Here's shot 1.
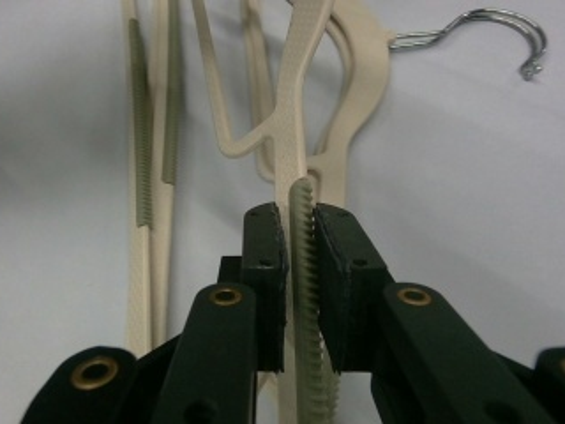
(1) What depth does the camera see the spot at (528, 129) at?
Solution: about 0.182 metres
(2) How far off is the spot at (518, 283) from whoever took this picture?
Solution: about 0.148 metres
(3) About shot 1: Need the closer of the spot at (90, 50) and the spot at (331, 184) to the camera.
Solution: the spot at (331, 184)
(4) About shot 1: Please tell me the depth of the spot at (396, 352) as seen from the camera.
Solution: about 0.062 metres
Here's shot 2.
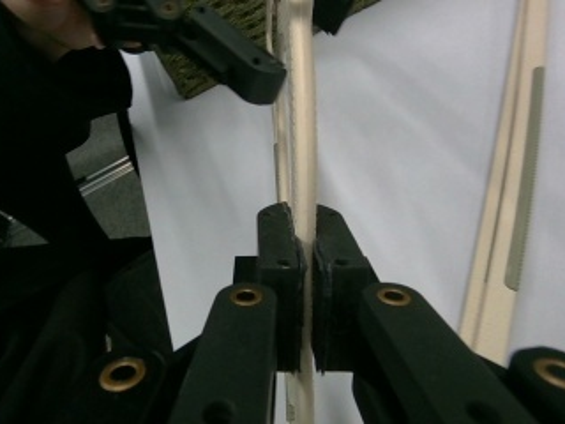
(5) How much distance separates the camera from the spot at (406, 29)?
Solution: about 0.315 metres
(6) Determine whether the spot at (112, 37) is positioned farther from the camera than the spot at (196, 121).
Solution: no
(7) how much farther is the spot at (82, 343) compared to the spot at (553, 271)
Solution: about 0.134 metres
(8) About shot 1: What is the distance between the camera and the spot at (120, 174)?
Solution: about 0.184 metres
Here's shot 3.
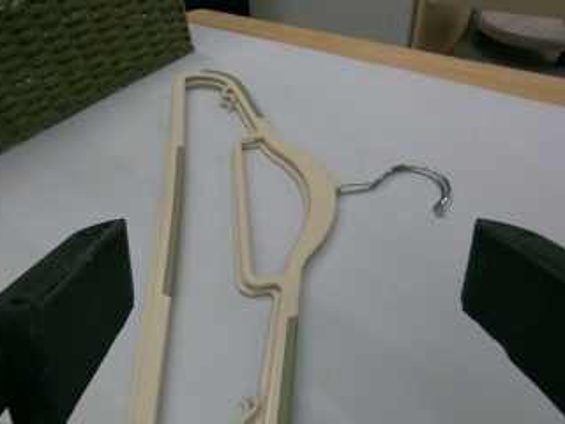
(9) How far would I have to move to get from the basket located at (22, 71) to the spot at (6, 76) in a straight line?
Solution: about 0.015 metres
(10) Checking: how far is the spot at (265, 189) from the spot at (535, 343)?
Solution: about 0.231 metres
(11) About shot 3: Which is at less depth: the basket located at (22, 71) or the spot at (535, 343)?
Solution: the spot at (535, 343)
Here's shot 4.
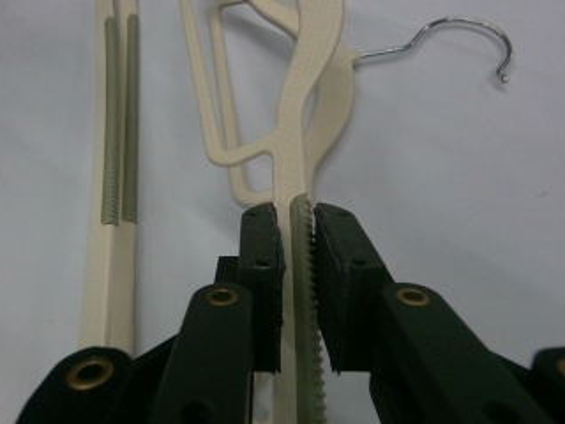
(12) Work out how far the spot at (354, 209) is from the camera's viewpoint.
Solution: about 0.167 metres
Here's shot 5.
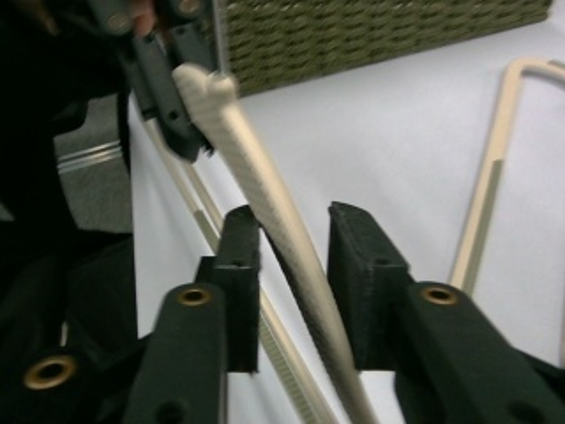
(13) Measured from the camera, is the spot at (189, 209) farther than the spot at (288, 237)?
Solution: yes
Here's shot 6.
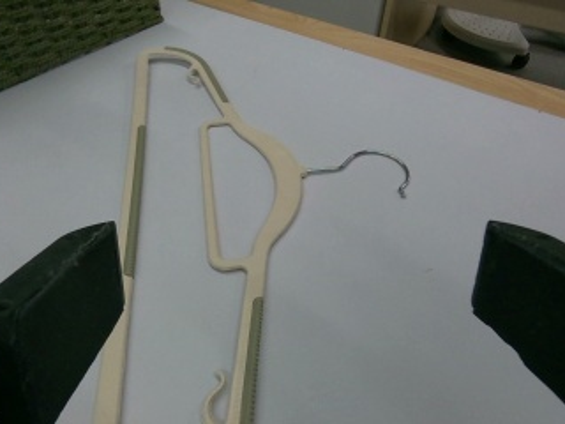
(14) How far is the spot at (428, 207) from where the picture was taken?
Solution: about 0.268 metres
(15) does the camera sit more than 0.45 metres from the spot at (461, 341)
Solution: no
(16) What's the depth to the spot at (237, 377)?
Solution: about 0.186 metres
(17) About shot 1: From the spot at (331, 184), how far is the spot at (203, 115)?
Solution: about 0.079 metres
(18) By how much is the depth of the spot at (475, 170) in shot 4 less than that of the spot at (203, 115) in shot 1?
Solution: 0.028 metres
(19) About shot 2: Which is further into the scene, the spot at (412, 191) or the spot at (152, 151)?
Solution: the spot at (152, 151)
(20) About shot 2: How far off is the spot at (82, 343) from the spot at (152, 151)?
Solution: about 0.174 metres
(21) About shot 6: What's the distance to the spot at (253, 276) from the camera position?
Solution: about 0.224 metres
